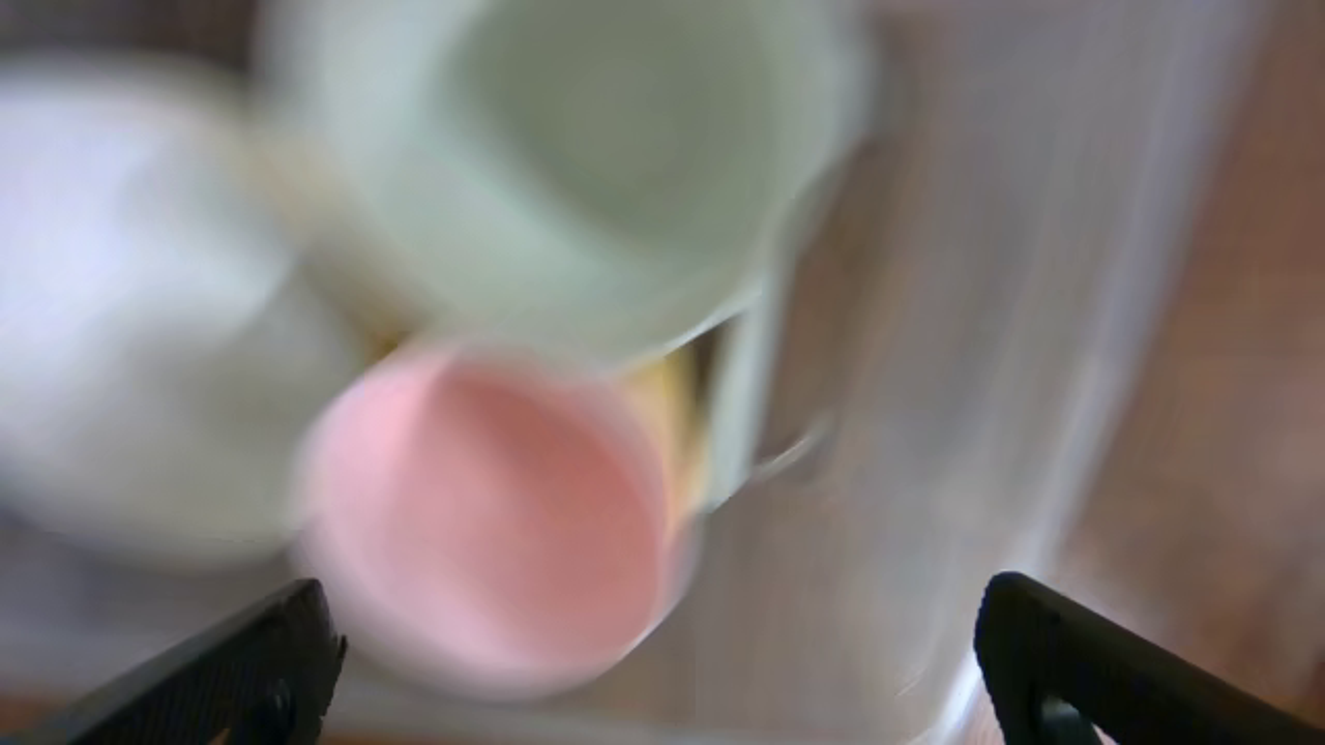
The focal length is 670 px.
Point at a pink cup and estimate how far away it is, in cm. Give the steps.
Position in the image: (489, 551)
Endpoints: (309, 523), (665, 523)
Span in pixels = 665 - 309 = 356 px
True span ≈ 7.2 cm
Distance = focal length × true span / span in pixels = 670 × 7.2 / 356 = 13.6 cm
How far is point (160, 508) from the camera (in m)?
0.196
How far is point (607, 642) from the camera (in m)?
0.142
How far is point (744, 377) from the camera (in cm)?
22.7
